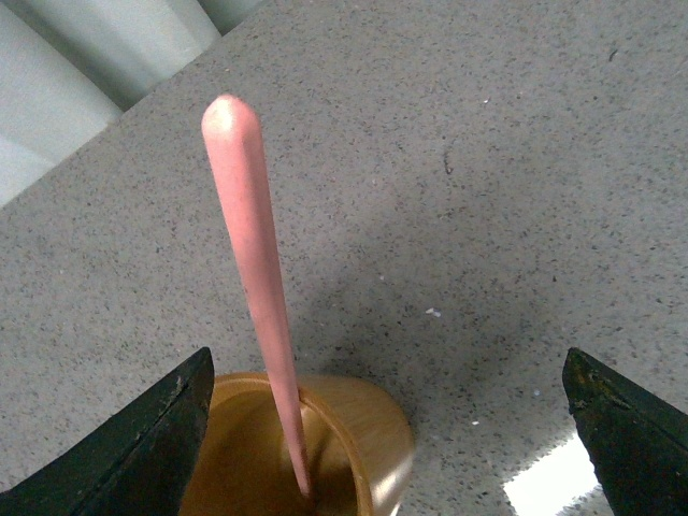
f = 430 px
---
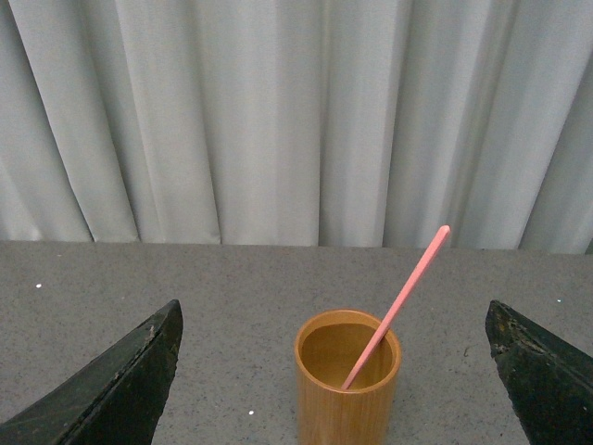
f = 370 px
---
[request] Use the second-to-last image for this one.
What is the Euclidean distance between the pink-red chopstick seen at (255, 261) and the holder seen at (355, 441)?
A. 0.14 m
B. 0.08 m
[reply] B.
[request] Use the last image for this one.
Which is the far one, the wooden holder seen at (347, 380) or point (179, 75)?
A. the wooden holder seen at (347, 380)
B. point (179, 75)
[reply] B.
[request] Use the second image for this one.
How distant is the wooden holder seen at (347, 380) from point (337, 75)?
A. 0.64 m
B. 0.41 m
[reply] B.
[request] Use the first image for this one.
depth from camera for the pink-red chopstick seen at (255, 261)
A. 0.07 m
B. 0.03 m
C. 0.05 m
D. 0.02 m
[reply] A.
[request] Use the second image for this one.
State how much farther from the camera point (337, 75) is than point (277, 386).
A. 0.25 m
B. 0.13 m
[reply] B.
